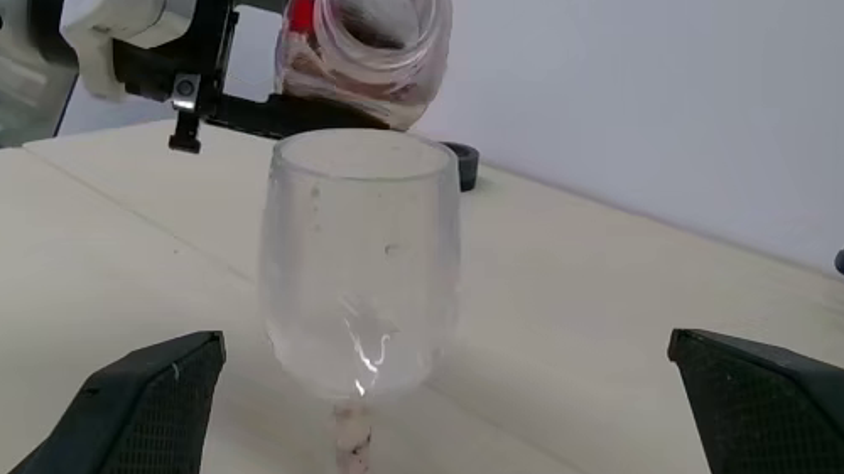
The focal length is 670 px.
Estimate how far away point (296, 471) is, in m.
0.305
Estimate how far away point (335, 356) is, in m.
0.198
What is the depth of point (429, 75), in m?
0.220
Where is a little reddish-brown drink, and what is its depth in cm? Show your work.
Location: (351, 78)
Edge pixels: (289, 3), (448, 54)
Size in the image = sqrt((448 - 289)**2 + (54 - 3)**2) = 167 px
Actual size ~ 5.4 cm
Distance from the camera = focal length * actual size / size in the image = 670 * 5.4 / 167 = 21.7 cm
